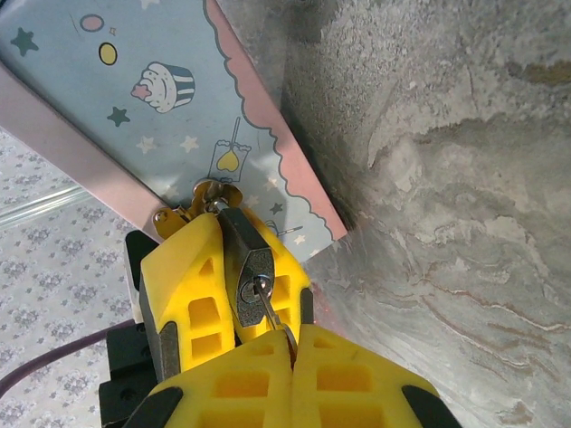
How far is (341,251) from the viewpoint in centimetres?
24.4

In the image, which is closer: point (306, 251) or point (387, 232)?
point (387, 232)

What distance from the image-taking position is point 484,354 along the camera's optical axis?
0.12 meters

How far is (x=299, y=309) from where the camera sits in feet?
0.46

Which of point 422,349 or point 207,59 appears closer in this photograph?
point 207,59

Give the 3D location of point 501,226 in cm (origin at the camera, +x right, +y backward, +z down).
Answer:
(5.5, -8.9, 0.3)

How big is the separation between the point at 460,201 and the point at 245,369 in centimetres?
7.5

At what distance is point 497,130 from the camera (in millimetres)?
79

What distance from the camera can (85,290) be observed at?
2.584ft

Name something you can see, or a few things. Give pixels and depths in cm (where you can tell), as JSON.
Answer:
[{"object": "padlock", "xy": [252, 264], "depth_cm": 11.2}, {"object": "brass-coloured fitting", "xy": [210, 194], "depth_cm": 15.2}, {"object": "key", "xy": [273, 313]}, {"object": "pale blue cartoon tin", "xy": [134, 105], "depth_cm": 13.5}]

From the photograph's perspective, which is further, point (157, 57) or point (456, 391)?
point (456, 391)

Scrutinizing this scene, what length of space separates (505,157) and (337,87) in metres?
0.08

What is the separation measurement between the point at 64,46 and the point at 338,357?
127mm

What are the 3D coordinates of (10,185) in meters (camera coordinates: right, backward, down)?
(-0.578, -0.740, -0.061)

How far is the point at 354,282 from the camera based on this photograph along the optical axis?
243 mm

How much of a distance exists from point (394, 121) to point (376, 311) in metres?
0.14

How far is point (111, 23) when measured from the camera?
0.12 m

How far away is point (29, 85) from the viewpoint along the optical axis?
11.8 centimetres
